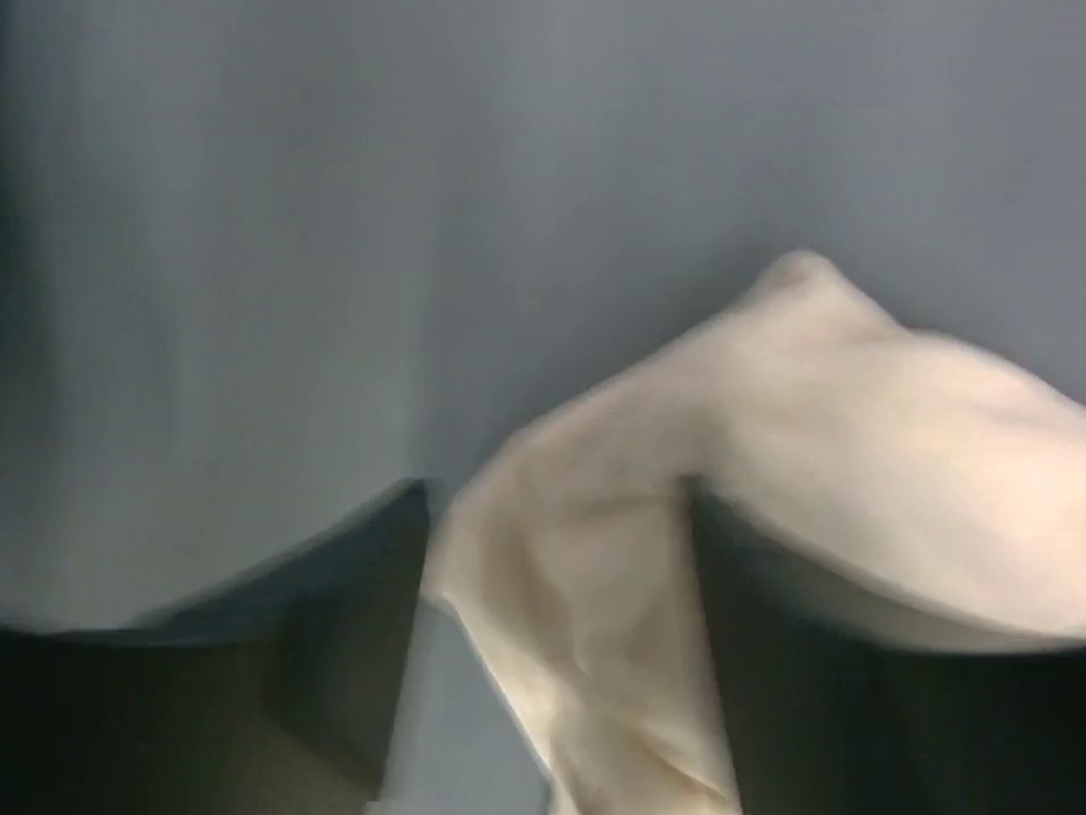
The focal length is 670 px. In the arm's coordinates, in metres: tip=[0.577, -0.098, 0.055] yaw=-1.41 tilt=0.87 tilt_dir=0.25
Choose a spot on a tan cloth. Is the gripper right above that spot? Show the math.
Tan cloth: pixel (895, 450)
Where the gripper would land: (558, 490)
Offset right in the image: about 0.070 m
Offset up in the image: about 0.010 m
Image right, in the arm's axes = (cos(yaw), sin(yaw)) = (cos(-1.41), sin(-1.41)) = (0.160, -0.987)
Image up, in the arm's axes = (-sin(yaw), cos(yaw)) = (0.987, 0.160)
Move = offset right * image right + offset up * image up = 0.070 * (0.160, -0.987) + 0.010 * (0.987, 0.160) = (0.021, -0.067) m
Goal = tip + move = (0.577, -0.098) + (0.021, -0.067) = (0.598, -0.165) m
Distance to move = sqrt(0.021^2 + (-0.067)^2) = 0.070 m
Lined up (within 0.02 m)? 0.070 >= 0.02, so no
